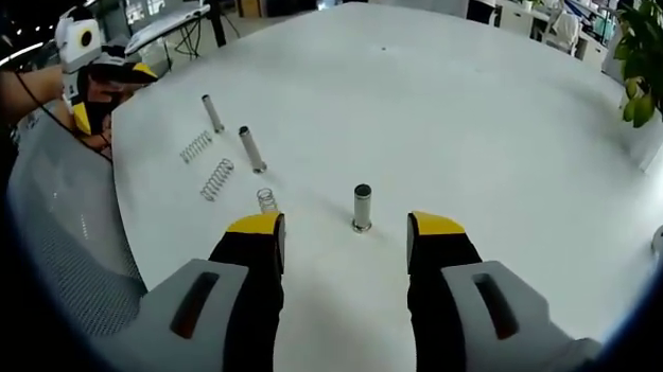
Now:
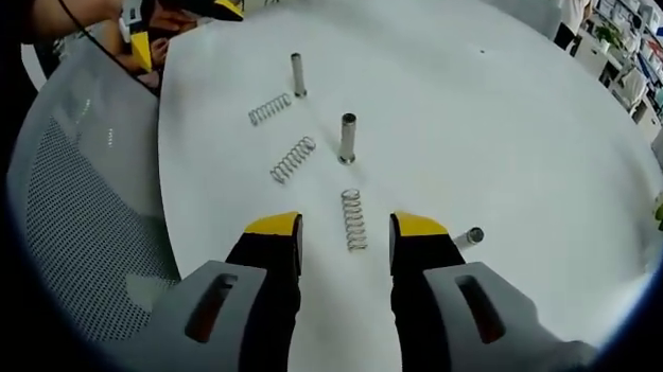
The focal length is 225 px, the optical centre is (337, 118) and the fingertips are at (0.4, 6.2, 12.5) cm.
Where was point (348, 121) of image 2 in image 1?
[243, 133]
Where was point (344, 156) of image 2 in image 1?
[256, 167]
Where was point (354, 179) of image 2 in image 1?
[269, 183]
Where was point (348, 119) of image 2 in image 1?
[243, 131]
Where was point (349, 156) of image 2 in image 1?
[260, 165]
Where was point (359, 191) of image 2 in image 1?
[271, 191]
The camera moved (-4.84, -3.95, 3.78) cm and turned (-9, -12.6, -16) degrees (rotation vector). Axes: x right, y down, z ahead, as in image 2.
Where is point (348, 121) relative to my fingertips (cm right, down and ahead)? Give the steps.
Same point in image 1: (243, 133)
Lens distortion: too large to triangulate
Estimated depth ≈ 17.6 cm
Right of the camera = (x - centre x) * depth / focal length = (348 - 337) * 17.6 / 225 = 0.9 cm
Down from the camera = (y - centre y) * depth / focal length = (121 - 118) * 17.6 / 225 = 0.2 cm
From the fingertips = (right, down, depth) - fingertips = (0.9, 0.2, 17.6) - (0.4, 6.2, 12.5) = (0.5, -6.0, 5.1) cm
Is that point where the fingertips would close? no
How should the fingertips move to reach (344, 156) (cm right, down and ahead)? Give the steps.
Same point in image 1: (256, 167)
Lens distortion: small
Without the rotation = (256, 167) rotated by (9, 12.6, 16) degrees = (304, 114)
Shift in y = 114 - 156 = -42 px
Pixels from centre = 114 - 118 = -4 px
Depth = (focal length * move down - pixels from centre * move ahead) / shift = (225 * (-3.95) - (-4) * 3.78) / (-42) = (-888.75 - (-15.12)) / (-42) = -873.63 / (-42) = 20.8 cm
Right of the camera = (x - centre x) * depth / focal length = (344 - 337) * 20.8 / 225 = 0.6 cm
Down from the camera = (y - centre y) * depth / focal length = (156 - 118) * 20.8 / 225 = 3.5 cm
From the fingertips = (right, down, depth) - fingertips = (0.6, 3.5, 20.8) - (0.4, 6.2, 12.5) = (0.2, -2.7, 8.3) cm
Is that point where the fingertips would close? no
